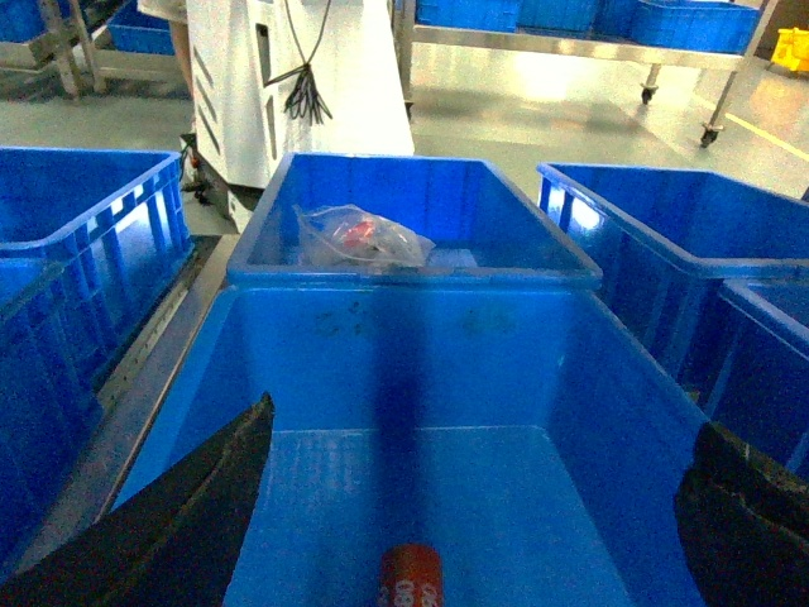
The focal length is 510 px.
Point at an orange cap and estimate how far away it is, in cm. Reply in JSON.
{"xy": [412, 579], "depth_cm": 32.1}
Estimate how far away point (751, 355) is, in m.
0.47
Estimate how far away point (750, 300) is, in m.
0.46
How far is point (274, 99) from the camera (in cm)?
109.9
